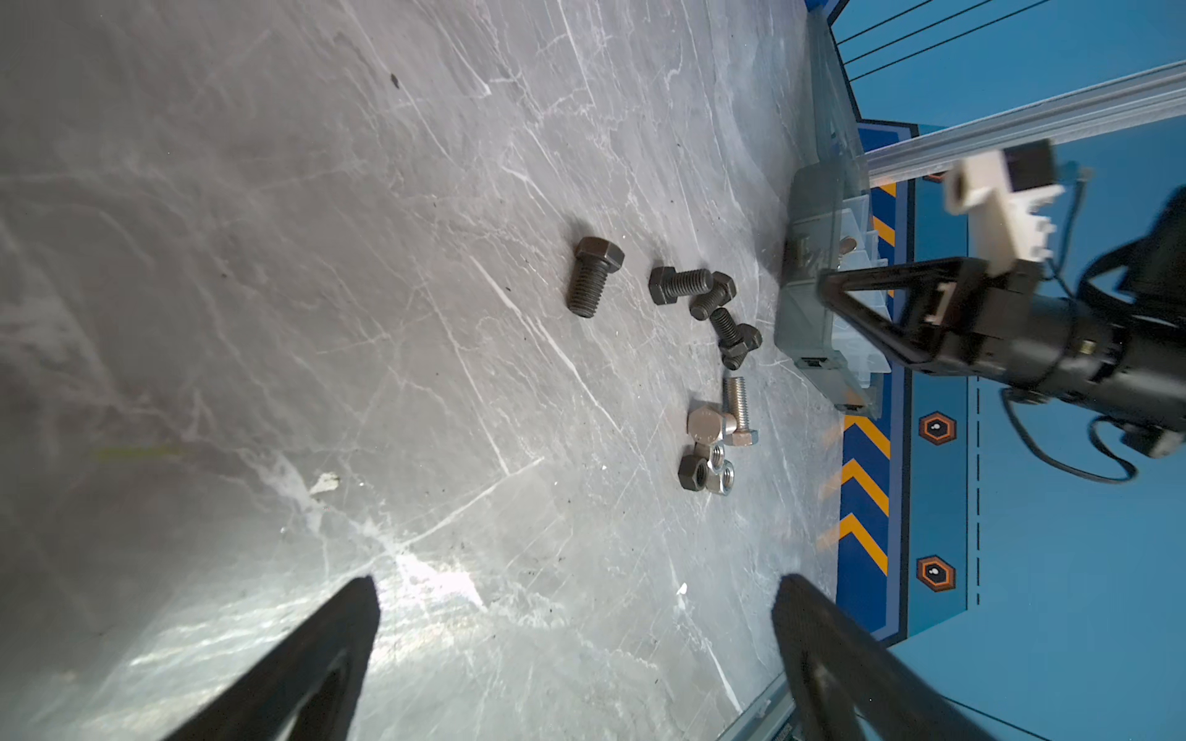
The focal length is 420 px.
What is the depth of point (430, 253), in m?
0.154
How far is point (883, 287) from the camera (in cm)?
29.4
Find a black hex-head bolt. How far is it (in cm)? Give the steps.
Pixel: (599, 255)
Endpoints: (569, 308), (607, 241)
Size in pixels = sqrt((607 - 569)**2 + (308 - 241)**2) = 77 px
Real size ~ 3.5 cm
Depth = focal length * real size / size in pixels = 420 * 3.5 / 77 = 19.1 cm
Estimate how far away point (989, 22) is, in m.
0.485
